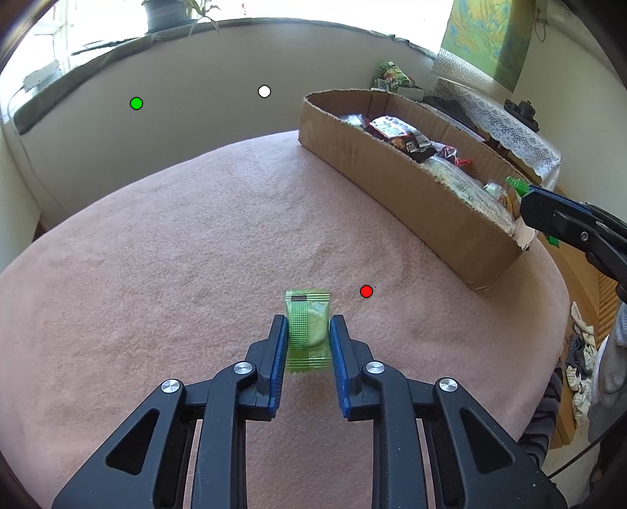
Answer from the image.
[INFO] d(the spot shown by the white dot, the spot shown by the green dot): 14.0 inches
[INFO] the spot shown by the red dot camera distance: 6.3 inches
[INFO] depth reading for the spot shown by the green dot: 14.6 inches
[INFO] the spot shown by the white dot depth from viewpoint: 21.8 inches
